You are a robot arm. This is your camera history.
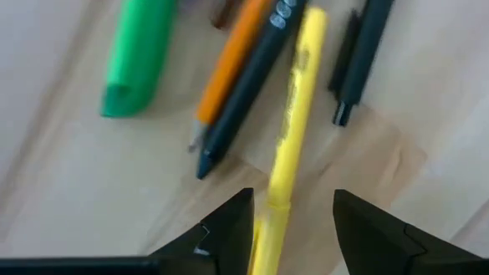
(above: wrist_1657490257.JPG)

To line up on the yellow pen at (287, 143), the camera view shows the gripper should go up.
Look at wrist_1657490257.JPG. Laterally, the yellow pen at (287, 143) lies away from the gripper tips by 0.3 cm to the left.
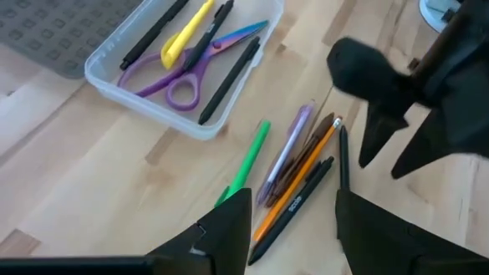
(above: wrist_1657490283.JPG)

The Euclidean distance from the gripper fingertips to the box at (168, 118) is 20.4 cm.
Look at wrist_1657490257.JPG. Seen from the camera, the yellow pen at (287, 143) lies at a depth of 10.8 cm.
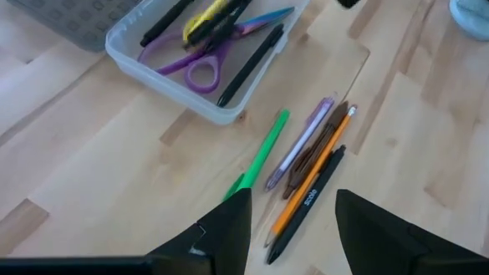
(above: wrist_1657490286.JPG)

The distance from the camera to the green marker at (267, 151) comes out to 28.8 cm.
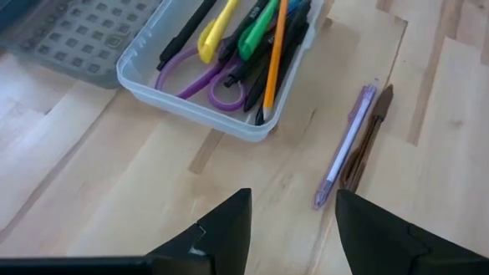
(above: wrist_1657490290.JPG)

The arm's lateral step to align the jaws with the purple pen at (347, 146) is 6.3 cm to the right.
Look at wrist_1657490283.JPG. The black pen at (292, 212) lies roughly 18.4 cm from the fingertips.
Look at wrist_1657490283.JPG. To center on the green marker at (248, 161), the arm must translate left.
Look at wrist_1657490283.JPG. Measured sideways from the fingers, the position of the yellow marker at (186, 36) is 11.0 cm to the left.
